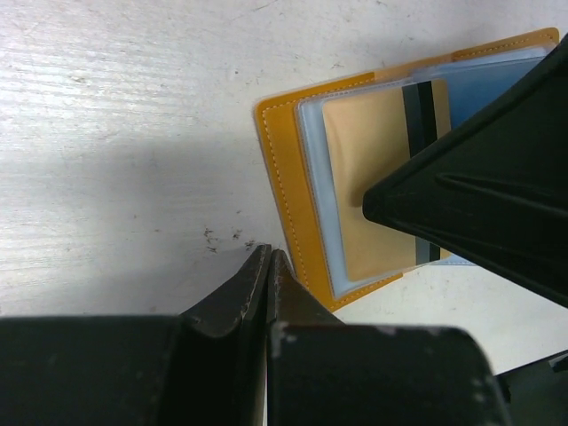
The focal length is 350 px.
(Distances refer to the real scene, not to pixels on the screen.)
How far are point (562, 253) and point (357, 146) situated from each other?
7.9 centimetres

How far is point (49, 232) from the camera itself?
11.8cm

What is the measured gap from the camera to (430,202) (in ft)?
0.401

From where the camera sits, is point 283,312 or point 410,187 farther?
point 410,187

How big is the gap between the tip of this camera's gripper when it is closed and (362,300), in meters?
0.061

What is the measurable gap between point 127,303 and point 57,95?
7.7 cm

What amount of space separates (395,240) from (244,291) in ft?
0.299

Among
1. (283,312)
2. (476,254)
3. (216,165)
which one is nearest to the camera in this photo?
(283,312)

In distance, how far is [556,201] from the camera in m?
0.094

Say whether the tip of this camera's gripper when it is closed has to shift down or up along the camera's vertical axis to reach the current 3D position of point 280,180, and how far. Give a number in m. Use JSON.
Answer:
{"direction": "up", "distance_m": 0.032}

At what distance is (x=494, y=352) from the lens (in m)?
0.238

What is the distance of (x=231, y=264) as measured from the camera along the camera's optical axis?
0.148 meters

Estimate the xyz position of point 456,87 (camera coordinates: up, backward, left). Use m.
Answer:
(0.054, -0.145, -0.073)

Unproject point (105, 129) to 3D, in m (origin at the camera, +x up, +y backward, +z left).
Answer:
(0.030, -0.119, 0.061)

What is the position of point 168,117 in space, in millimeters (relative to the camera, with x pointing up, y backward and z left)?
(36, -127, 42)

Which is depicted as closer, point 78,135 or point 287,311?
point 287,311

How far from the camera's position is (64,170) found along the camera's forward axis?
11.7 cm

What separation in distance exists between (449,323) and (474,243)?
119 millimetres

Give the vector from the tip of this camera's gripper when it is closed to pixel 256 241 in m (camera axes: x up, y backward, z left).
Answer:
(0.006, -0.001, 0.006)

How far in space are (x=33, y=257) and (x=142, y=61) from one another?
0.077 meters

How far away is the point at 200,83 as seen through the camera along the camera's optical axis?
0.129 metres

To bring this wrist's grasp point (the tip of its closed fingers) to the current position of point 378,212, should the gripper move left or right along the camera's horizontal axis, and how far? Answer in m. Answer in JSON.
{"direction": "right", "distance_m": 0.043}

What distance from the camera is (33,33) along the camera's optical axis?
10.6cm

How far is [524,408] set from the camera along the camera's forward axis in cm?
26.6

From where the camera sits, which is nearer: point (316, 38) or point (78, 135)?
point (78, 135)

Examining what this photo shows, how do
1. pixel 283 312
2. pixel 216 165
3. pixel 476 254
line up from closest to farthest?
pixel 283 312, pixel 476 254, pixel 216 165
